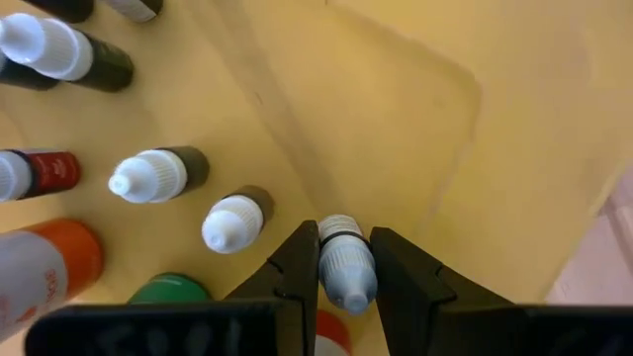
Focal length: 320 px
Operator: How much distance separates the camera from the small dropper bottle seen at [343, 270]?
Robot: Maybe 8.7 cm.
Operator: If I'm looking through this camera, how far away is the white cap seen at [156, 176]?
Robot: 9.7 cm.
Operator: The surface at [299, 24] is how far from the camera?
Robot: Depth: 13.1 cm.
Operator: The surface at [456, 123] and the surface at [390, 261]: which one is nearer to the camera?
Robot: It looks like the surface at [390, 261] is nearer.
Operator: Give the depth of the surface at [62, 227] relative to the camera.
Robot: Roughly 12.8 cm.
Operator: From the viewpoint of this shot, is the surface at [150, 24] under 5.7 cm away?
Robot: No.
